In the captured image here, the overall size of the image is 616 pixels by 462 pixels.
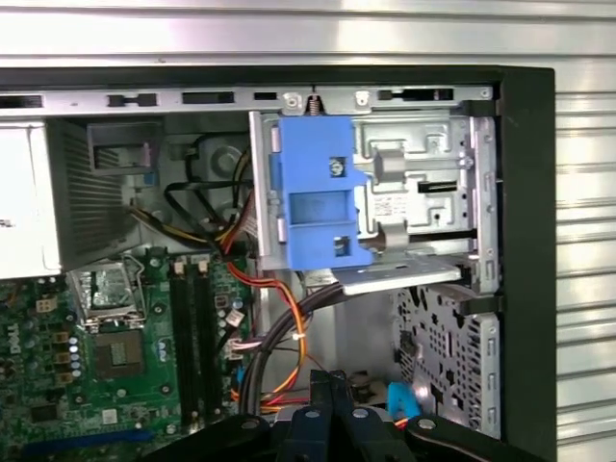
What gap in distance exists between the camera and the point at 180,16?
343 mm

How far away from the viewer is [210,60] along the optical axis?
1.146ft

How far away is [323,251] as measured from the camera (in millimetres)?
205

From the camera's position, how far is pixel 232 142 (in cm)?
35.0

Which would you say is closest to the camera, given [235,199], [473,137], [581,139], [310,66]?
[310,66]

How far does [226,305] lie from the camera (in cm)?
34.5

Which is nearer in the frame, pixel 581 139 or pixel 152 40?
pixel 152 40

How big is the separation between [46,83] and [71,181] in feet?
0.186

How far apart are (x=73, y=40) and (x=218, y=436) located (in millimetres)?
367

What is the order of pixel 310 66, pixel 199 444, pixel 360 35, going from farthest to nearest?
pixel 360 35 → pixel 310 66 → pixel 199 444

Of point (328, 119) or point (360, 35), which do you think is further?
point (360, 35)

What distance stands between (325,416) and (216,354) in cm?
25.6

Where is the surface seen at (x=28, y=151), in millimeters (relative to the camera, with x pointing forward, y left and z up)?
(191, 142, 43)

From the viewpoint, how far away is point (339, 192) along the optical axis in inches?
8.34

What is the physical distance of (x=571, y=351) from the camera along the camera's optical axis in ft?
1.438

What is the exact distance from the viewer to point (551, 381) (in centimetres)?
23.2

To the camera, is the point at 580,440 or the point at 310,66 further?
the point at 580,440

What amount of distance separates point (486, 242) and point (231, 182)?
0.216 metres

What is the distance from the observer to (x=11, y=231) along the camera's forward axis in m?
0.192

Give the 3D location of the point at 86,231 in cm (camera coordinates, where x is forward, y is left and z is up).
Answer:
(23.0, 13.5, 0.2)

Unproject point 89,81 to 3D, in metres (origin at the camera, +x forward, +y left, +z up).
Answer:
(0.182, 0.106, 0.075)

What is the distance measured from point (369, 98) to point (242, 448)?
0.581 feet

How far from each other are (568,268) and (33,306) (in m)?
0.545
